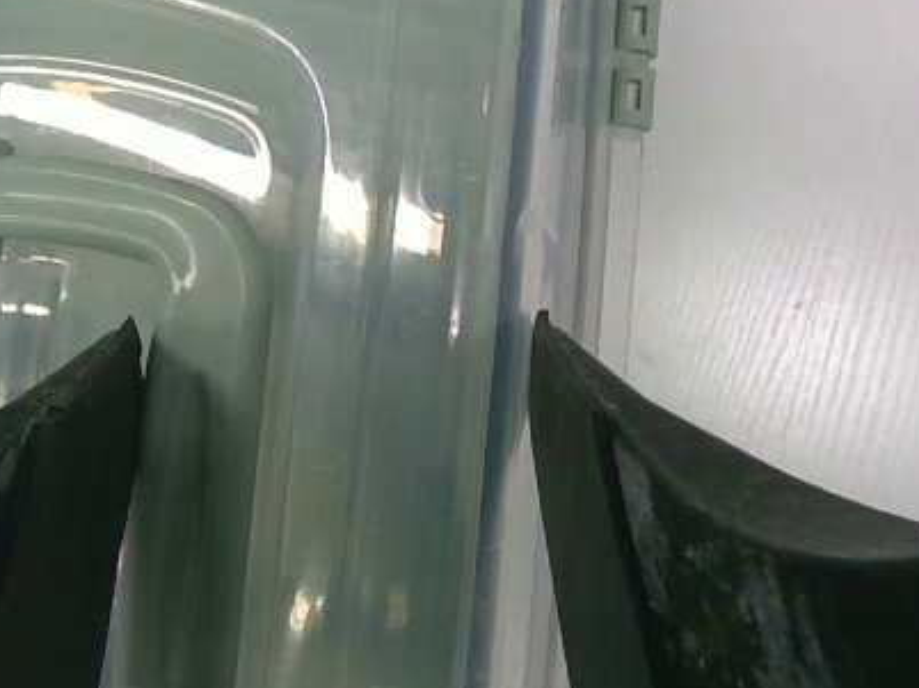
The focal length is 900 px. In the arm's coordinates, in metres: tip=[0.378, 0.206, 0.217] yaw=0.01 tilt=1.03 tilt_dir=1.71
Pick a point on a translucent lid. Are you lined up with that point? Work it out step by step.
Translucent lid: pixel (69, 10)
Going straight down, the gripper lands at: (335, 352)
Error right in the picture ≈ -0.049 m
Error up in the picture ≈ 0.063 m
Picture right, in the arm's axes = (cos(yaw), sin(yaw)) = (cos(0.01), sin(0.01)) = (1.000, 0.010)
Picture up, in the arm's axes = (-sin(yaw), cos(yaw)) = (-0.010, 1.000)
Move = error right × picture right + error up × picture up = -0.049 × (1.000, 0.010) + 0.063 × (-0.010, 1.000) = (-0.050, 0.063) m
Target = tip + move = (0.378, 0.206) + (-0.050, 0.063) = (0.328, 0.269) m
Distance to move = √((-0.050)² + 0.063²) = 0.080 m
Lined up (within 0.02 m)? 0.080 ≥ 0.02, so no
